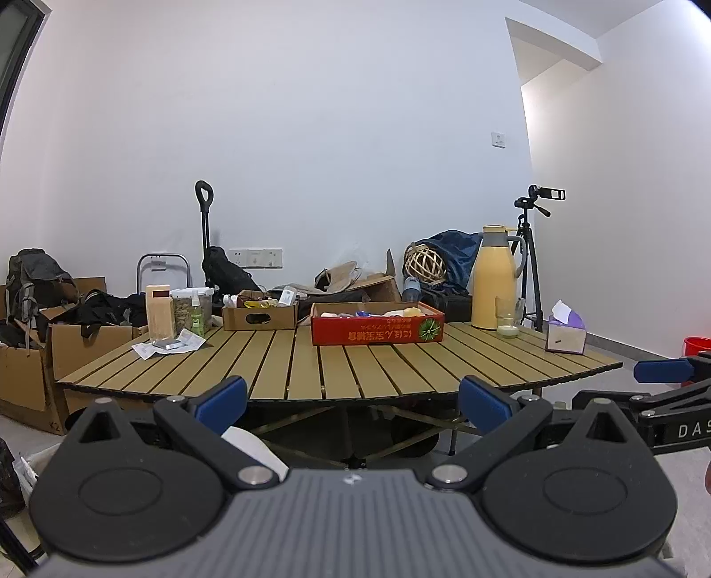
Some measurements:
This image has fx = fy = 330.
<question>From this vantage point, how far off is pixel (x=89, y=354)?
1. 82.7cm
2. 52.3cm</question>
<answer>1</answer>
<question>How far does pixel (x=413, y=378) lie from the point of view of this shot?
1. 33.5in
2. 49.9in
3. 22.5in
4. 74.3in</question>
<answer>3</answer>
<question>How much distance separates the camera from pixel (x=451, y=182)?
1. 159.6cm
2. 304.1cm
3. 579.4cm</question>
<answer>1</answer>
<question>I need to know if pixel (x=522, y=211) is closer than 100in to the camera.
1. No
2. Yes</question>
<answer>2</answer>
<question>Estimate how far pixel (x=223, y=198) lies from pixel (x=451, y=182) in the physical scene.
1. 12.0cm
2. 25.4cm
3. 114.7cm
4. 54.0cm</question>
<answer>3</answer>
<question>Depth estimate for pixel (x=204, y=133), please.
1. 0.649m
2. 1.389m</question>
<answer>2</answer>
